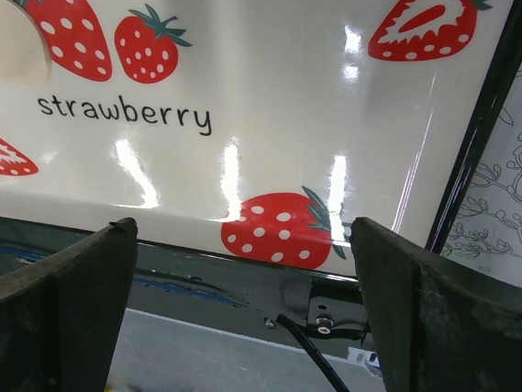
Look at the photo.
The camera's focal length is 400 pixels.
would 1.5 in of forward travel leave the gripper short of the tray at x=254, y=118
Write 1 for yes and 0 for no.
1

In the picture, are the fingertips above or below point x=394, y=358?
above

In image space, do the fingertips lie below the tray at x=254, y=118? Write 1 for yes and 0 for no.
1

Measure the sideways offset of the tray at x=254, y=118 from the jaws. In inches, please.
0.2 in to the right

